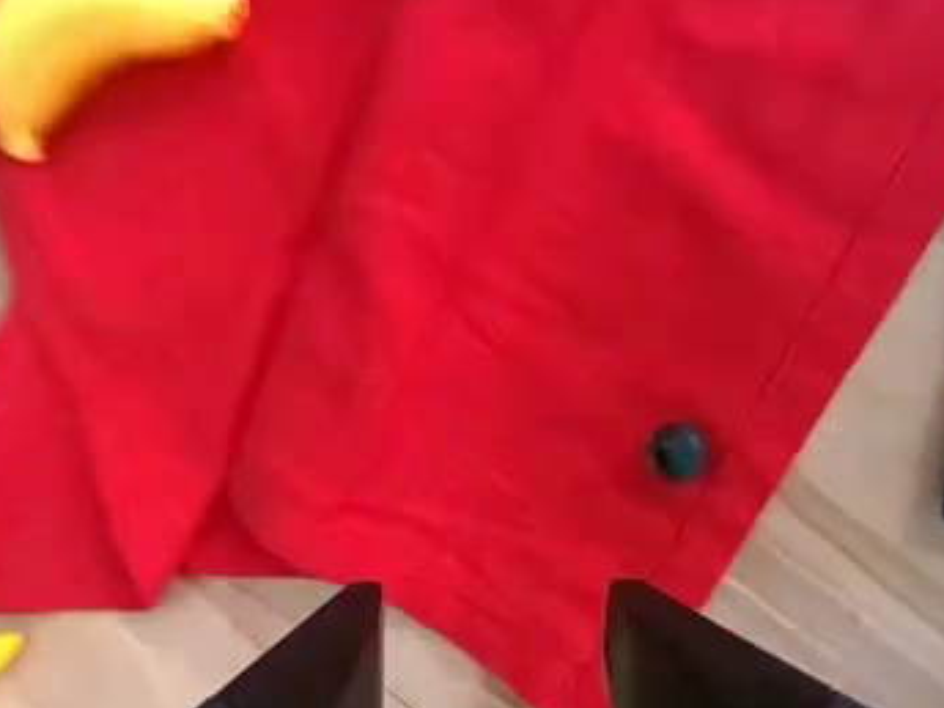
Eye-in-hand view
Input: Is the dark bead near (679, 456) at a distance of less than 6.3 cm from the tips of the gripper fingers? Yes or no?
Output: No
